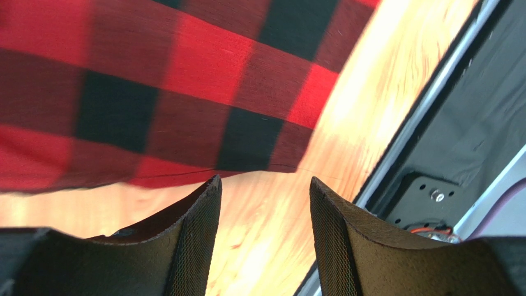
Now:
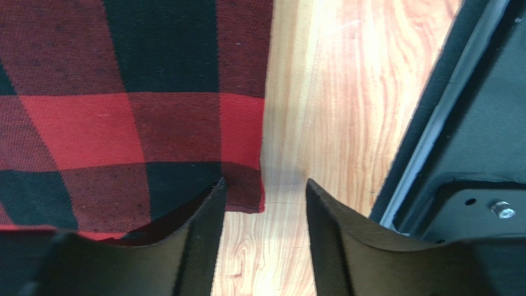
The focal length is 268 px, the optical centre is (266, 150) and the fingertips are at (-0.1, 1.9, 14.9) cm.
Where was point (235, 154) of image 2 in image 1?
[299, 114]
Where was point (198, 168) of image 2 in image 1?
[266, 122]
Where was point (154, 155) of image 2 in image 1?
[241, 100]
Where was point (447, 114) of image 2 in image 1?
[417, 124]
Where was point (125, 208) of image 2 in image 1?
[196, 143]
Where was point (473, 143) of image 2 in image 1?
[428, 146]
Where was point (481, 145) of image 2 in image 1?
[431, 148]
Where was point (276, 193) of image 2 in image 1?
[307, 159]
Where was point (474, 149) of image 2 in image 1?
[428, 150]
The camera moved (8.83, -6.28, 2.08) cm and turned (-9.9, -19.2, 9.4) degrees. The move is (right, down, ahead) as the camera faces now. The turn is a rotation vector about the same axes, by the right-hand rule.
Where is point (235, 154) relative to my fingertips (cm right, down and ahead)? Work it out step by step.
In image 1: (299, 114)
Lens distortion: small
With the camera's turn undone = (299, 114) rotated by (9.9, 19.2, -9.4) degrees = (390, 45)
Disparity in x = 390 - 235 = 155 px
Pixels from centre = 390 - 266 = 124 px
Depth = (focal length × move right - pixels from centre × move ahead) / disparity = (268 × 8.83 - 124 × 2.08) / 155 = (2366.44 - 257.92) / 155 = 2108.52 / 155 = 13.6 cm
Right of the camera = (x - centre x) × depth / focal length = (235 - 266) × 13.6 / 268 = -1.6 cm
Down from the camera = (y - centre y) × depth / focal length = (154 - 150) × 13.6 / 268 = 0.2 cm
From the fingertips = (right, down, depth) - fingertips = (-1.6, 0.2, 13.6) - (-0.1, 1.9, 14.9) = (-1.5, -1.7, -1.3) cm
Between the fingers? no
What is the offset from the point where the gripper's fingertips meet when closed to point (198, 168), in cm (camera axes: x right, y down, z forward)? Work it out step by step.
In image 1: (266, 122)
Lens distortion: small
With the camera's turn undone = (266, 122) rotated by (9.9, 19.2, -9.4) degrees = (352, 63)
Disparity in x = 352 - 198 = 154 px
Pixels from centre = 352 - 266 = 86 px
Depth = (focal length × move right - pixels from centre × move ahead) / disparity = (268 × 8.83 - 86 × 2.08) / 154 = (2366.44 - 178.88) / 154 = 2187.56 / 154 = 14.2 cm
Right of the camera = (x - centre x) × depth / focal length = (198 - 266) × 14.2 / 268 = -3.6 cm
Down from the camera = (y - centre y) × depth / focal length = (168 - 150) × 14.2 / 268 = 1.0 cm
From the fingertips = (right, down, depth) - fingertips = (-3.6, 1.0, 14.2) - (-0.1, 1.9, 14.9) = (-3.5, -0.9, -0.7) cm
Between the fingers? maybe
